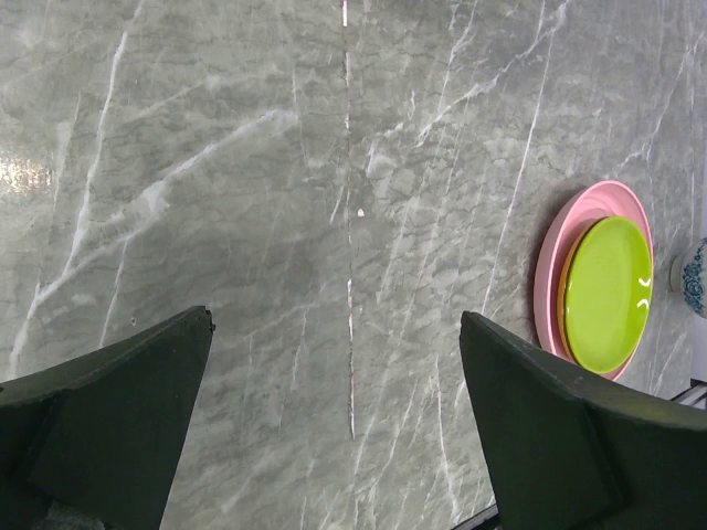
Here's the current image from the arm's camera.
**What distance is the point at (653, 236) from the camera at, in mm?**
519 millimeters

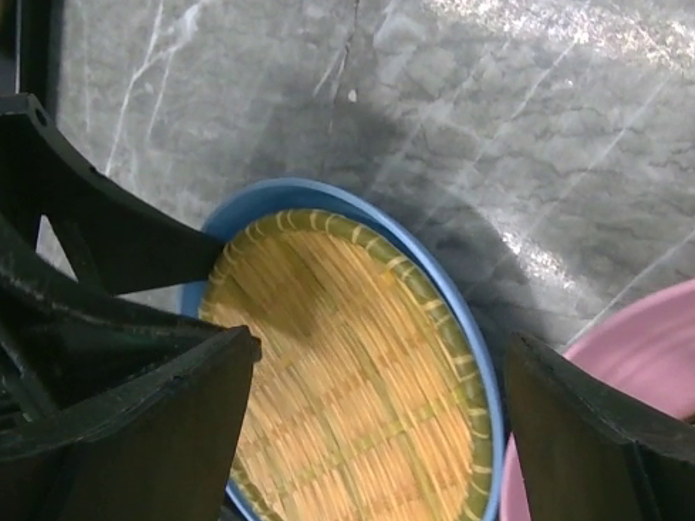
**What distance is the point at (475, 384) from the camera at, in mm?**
205 millimeters

